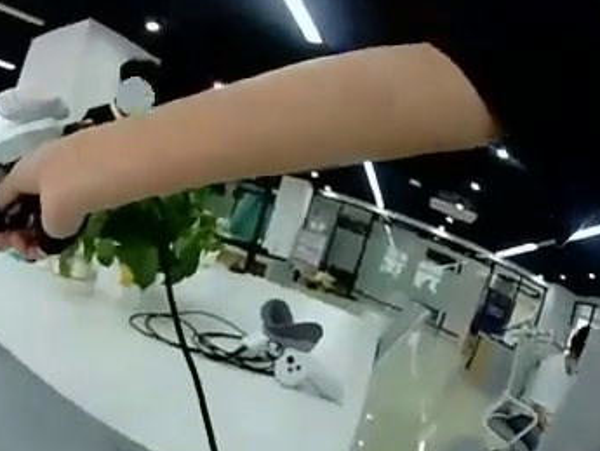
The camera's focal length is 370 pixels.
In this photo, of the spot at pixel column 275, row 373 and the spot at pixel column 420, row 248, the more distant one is the spot at pixel column 420, row 248.
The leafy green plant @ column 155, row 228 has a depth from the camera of 0.685 meters.
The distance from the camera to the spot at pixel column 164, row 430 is 0.338 meters.
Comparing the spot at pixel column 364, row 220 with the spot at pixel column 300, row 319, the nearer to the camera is the spot at pixel column 300, row 319.
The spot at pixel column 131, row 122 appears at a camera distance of 0.196 meters.
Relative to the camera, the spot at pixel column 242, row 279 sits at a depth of 1.603 meters.
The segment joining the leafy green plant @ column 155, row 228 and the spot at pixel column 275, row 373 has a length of 0.362 meters.
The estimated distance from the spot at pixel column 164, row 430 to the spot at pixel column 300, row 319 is 0.875 meters.
